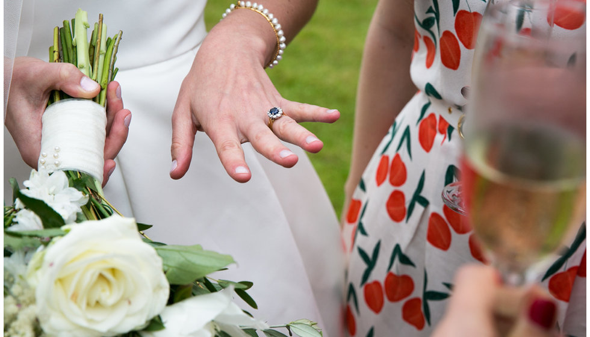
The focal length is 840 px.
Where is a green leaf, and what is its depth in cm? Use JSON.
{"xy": [190, 262], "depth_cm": 79.6}
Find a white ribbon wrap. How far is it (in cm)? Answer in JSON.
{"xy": [73, 137], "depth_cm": 100.9}
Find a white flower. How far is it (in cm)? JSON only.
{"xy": [54, 193], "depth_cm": 86.8}
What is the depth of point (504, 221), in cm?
64.4
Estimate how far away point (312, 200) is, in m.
1.479
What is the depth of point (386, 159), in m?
1.480
